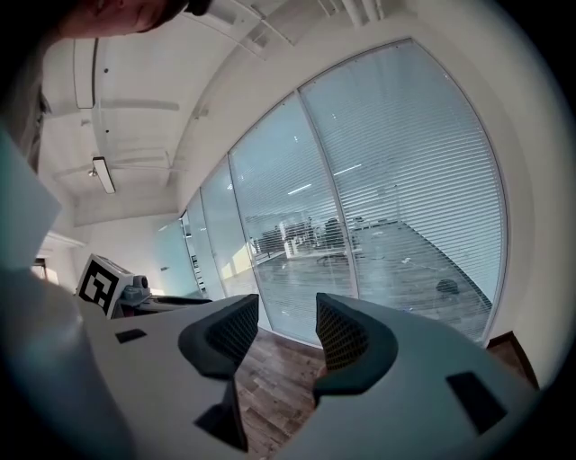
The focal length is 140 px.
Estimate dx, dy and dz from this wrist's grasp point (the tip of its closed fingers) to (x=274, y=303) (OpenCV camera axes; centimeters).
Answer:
(-11.8, 80.7, 130.6)

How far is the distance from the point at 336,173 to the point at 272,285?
1230 millimetres

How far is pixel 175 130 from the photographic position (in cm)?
177.1

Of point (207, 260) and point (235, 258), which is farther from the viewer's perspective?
point (207, 260)

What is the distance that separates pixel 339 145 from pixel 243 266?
1646 mm

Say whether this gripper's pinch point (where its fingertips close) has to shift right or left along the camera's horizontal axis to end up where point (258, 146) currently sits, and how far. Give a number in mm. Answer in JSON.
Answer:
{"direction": "left", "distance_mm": 271}

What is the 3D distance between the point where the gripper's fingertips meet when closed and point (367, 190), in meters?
0.884

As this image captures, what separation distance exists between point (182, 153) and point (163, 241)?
7.888ft

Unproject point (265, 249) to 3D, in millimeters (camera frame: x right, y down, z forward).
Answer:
(-206, 227, 1371)

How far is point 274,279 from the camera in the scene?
4.459 feet

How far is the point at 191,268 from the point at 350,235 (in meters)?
4.313

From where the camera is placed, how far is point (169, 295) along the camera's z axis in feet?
9.207

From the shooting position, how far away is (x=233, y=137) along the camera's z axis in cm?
144.5

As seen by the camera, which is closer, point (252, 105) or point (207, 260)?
point (252, 105)

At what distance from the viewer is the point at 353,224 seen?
848 millimetres

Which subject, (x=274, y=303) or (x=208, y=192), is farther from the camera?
(x=208, y=192)

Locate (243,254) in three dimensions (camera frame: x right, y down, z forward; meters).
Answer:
(-0.530, 0.343, 1.629)

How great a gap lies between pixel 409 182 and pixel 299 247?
0.903 metres

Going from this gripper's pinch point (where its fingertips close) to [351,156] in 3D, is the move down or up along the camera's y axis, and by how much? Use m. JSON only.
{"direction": "up", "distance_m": 0.518}

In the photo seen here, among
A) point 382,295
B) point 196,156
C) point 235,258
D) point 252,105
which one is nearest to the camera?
point 382,295

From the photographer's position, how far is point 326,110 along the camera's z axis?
0.809 meters

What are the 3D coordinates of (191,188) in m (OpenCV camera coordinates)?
(-2.070, -0.854, 2.561)

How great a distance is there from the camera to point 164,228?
3092mm

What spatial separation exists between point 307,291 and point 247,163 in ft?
4.696

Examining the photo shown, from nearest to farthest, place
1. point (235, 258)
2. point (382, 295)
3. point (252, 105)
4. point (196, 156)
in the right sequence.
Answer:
point (382, 295)
point (252, 105)
point (235, 258)
point (196, 156)

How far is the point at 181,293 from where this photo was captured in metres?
3.060

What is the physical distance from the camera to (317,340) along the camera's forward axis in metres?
1.126
